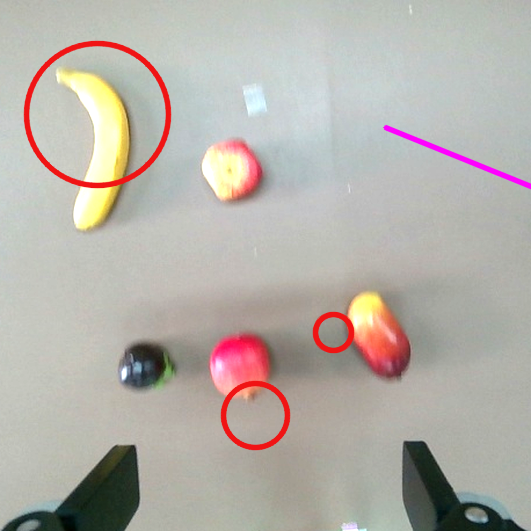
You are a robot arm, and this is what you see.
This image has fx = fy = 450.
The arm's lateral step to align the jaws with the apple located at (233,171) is 0.07 metres left.
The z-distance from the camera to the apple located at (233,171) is 0.53 metres.
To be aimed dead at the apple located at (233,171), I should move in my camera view up.
